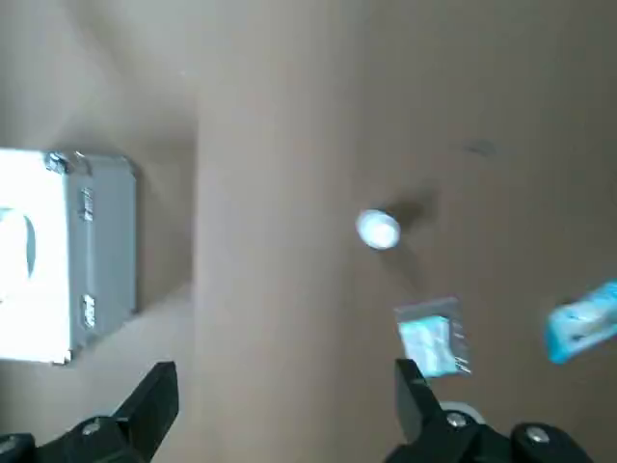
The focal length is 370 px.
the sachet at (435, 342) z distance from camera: 55.9 cm
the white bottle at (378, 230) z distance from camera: 45.6 cm
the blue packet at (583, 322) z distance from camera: 53.7 cm
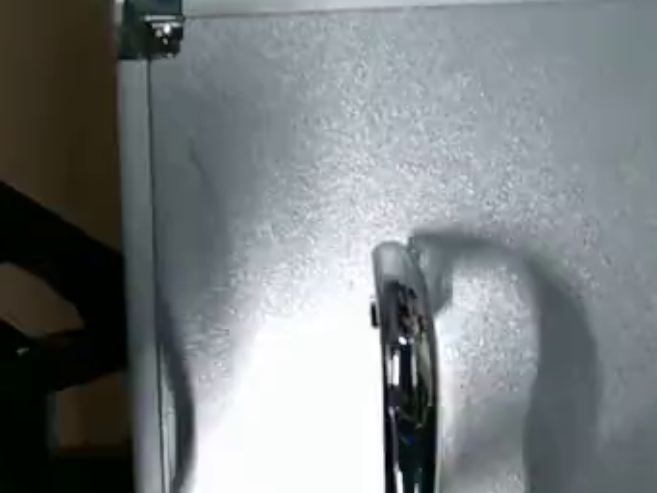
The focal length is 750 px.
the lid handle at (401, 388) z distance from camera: 13.8 cm
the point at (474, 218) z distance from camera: 16.9 cm
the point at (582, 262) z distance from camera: 16.1 cm
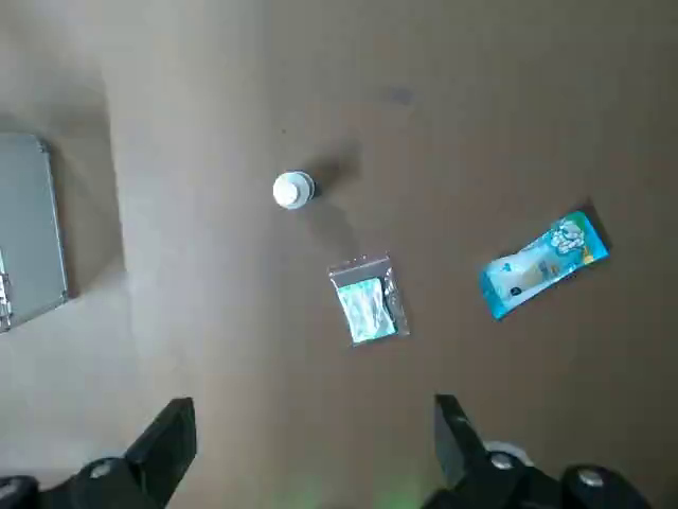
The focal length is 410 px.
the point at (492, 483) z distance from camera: 8.9 cm
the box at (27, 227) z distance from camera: 54.3 cm
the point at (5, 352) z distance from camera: 66.0 cm
